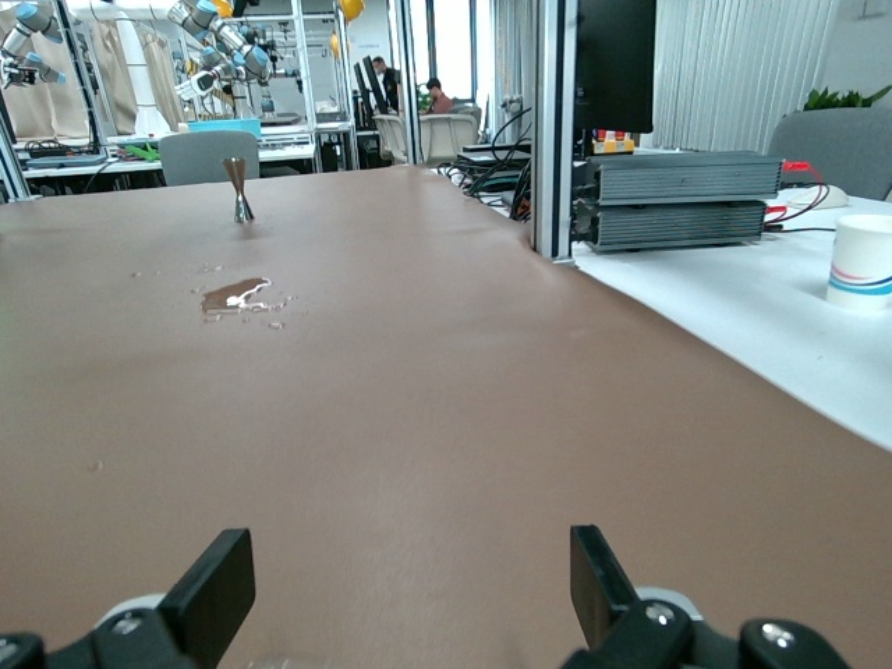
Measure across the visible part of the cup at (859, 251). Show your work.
Physical size ≈ 9.5 cm
Opposite edges: (859, 215), (859, 310)
Size in pixels = 310 - 215 = 95 px
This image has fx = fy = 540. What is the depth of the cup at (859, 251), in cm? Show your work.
Depth = focal length × physical size / size in pixels = 540 × 9.5 / 95 = 54.0 cm
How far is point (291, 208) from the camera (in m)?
1.162
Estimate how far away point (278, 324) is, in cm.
55.7
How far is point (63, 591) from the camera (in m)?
0.258
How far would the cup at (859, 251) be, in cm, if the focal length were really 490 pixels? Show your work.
Depth = focal length × physical size / size in pixels = 490 × 9.5 / 95 = 49.0 cm
